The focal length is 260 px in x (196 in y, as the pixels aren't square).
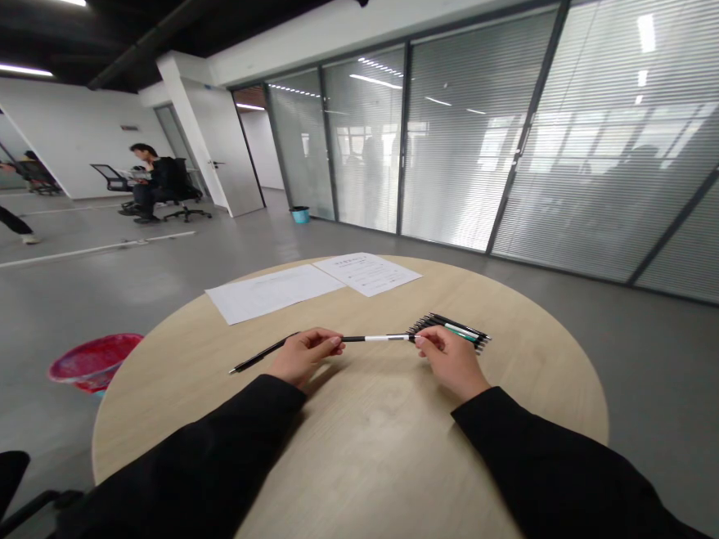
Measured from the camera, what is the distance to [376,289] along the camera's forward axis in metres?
0.700

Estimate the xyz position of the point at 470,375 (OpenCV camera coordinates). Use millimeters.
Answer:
(149, 189, 337)

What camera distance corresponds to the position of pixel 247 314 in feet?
1.987

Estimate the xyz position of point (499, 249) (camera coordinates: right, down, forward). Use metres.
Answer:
(1.424, -0.274, 2.536)

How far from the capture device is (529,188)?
3.904 metres

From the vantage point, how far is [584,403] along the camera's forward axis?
0.360 meters

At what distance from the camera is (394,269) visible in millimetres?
810

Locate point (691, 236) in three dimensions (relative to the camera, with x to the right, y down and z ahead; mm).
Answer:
(2270, -304, 1594)

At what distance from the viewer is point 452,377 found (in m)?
0.343

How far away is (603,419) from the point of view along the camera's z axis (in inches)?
13.24

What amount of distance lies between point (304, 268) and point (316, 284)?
0.457ft

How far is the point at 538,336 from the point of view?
1.626 feet

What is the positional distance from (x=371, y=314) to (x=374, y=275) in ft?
0.704

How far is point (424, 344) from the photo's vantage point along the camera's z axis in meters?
0.395
